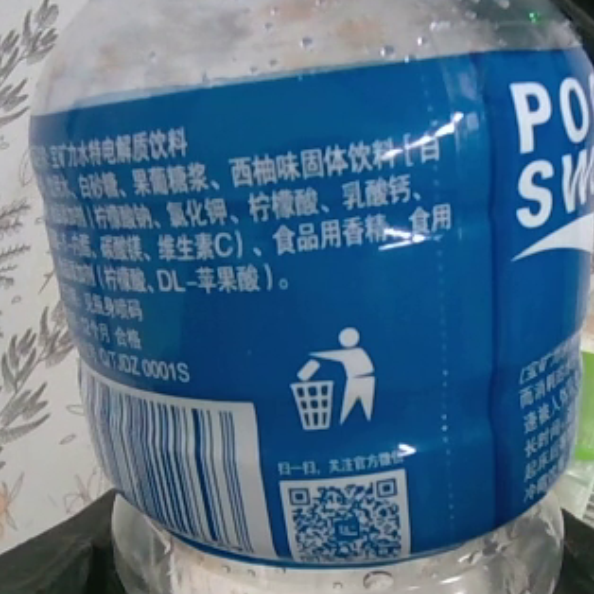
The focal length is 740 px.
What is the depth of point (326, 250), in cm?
6.1
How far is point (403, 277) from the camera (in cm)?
6.2
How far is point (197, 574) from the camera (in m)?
0.08
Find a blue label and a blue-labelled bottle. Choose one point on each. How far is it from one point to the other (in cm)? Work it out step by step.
Blue label: at (322, 271), depth ≈ 6.1 cm
Blue-labelled bottle: at (314, 146), depth ≈ 5.8 cm
Difference across the image ≈ 0.9 cm
Depth difference = 6.1 − 5.8 = 0.3 cm
Straight-line distance = √(difference across the image² + depth difference²) = √(0.9² + 0.3²) = 0.9 cm
